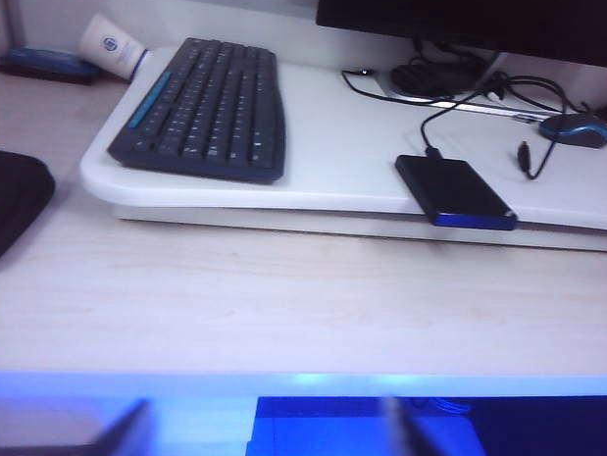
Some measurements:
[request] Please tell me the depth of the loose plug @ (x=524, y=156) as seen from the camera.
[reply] The depth is 55.6 cm.
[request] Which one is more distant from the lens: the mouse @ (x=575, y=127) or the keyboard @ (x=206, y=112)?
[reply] Farther: the mouse
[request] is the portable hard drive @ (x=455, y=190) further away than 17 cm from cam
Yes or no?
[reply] yes
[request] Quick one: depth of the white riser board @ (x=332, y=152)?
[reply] It's 49.6 cm away.
